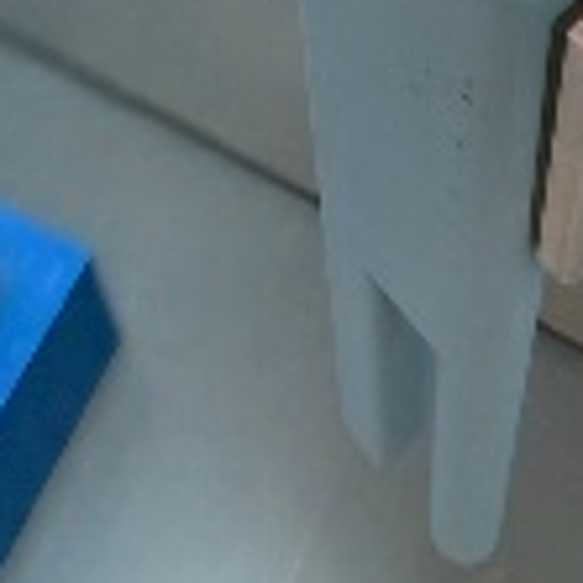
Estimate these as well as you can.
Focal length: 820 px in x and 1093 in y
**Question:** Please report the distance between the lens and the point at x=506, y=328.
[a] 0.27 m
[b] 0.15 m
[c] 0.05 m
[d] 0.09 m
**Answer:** b

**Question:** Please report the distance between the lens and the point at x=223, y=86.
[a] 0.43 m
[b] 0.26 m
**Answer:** a

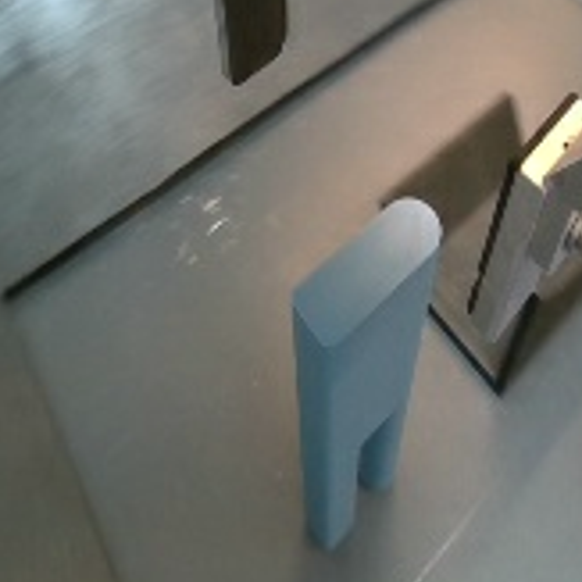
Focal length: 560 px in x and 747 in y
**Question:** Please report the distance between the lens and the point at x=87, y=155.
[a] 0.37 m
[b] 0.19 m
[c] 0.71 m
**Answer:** a

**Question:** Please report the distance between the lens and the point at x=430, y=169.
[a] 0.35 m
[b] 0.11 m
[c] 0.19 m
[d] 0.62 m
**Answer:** a

